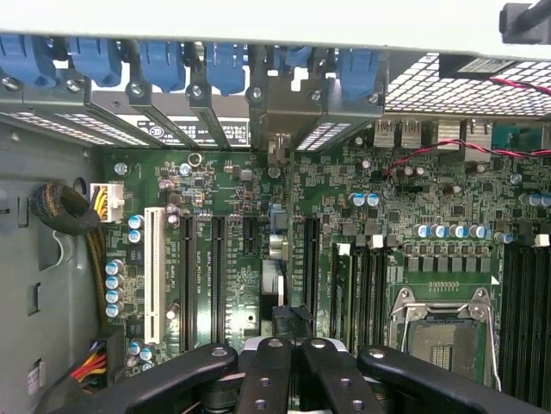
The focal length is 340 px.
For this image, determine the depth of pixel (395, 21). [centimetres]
7.7
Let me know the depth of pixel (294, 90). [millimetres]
118
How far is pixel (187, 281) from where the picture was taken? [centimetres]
22.5
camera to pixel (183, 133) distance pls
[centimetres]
17.8
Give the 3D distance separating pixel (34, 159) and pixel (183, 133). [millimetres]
71
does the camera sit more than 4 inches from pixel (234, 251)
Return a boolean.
True
